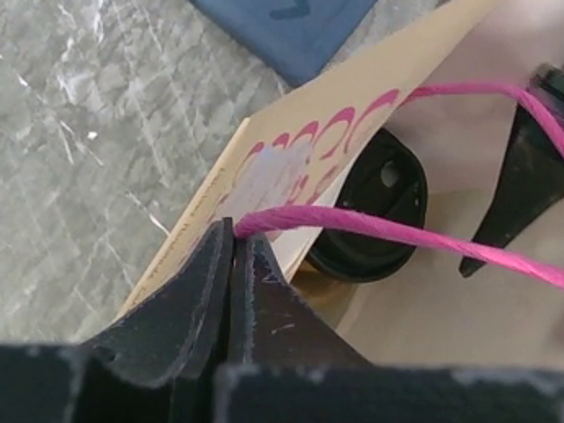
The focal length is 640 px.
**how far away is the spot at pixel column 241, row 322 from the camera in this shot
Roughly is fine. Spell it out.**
Ninety millimetres.

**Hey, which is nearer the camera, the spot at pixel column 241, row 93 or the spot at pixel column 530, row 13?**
The spot at pixel column 530, row 13.

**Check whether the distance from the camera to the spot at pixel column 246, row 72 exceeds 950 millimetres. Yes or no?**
No.

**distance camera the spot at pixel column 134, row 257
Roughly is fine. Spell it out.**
Four hundred fifteen millimetres.

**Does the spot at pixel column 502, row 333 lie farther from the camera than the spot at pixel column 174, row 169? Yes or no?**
No.

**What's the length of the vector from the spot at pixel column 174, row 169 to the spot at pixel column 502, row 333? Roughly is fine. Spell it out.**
Two hundred thirty-eight millimetres.

